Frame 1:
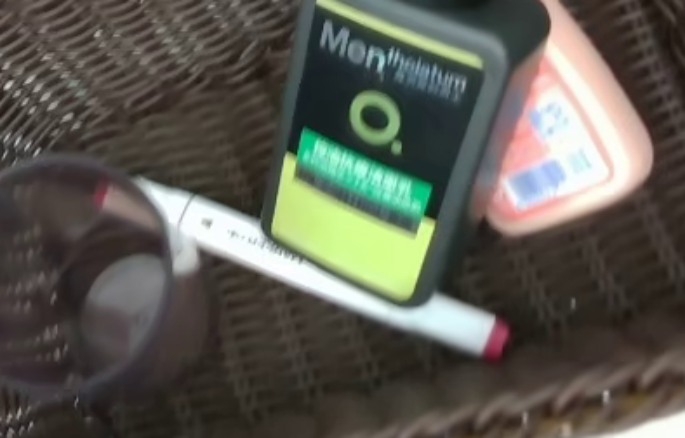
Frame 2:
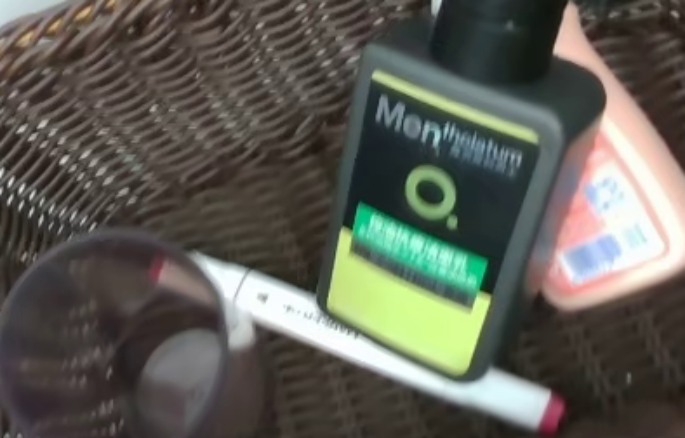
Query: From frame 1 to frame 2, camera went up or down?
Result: up
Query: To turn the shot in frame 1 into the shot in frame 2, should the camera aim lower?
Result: no
